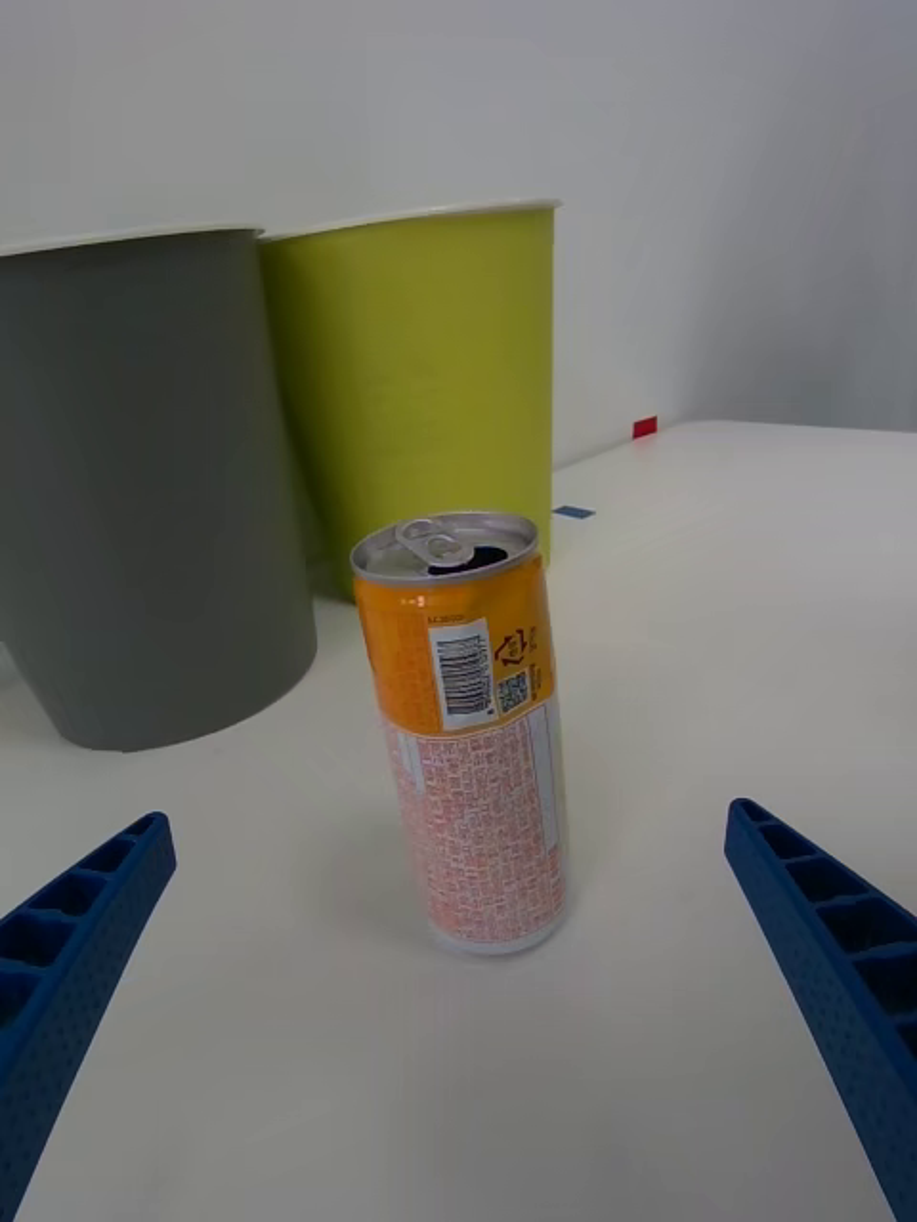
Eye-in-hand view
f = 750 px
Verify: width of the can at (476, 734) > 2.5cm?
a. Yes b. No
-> a
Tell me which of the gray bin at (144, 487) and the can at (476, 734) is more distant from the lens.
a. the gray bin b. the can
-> a
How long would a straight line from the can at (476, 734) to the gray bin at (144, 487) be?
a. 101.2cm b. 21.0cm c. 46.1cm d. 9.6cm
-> b
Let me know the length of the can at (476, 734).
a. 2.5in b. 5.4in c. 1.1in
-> b
